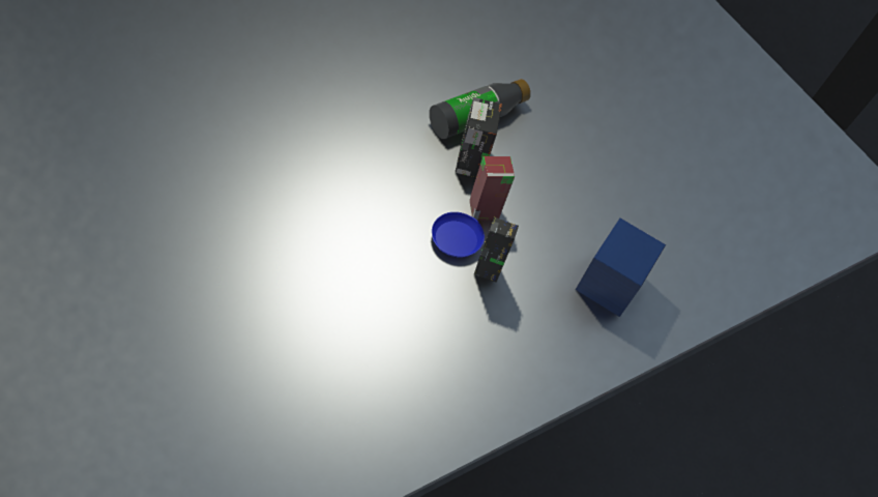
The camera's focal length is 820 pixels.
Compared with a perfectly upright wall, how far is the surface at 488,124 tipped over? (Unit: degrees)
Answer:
about 90 degrees
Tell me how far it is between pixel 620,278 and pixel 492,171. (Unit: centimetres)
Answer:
about 18.3 cm
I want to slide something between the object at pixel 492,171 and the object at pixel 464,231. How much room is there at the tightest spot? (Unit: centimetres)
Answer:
about 0.4 cm
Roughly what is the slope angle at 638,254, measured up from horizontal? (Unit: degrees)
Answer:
about 0 degrees
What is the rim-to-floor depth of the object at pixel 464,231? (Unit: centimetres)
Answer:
about 1.0 cm
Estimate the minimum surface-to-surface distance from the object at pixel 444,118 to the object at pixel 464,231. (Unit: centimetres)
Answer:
about 11.1 cm
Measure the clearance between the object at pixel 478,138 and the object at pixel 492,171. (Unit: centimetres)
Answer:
about 3.3 cm
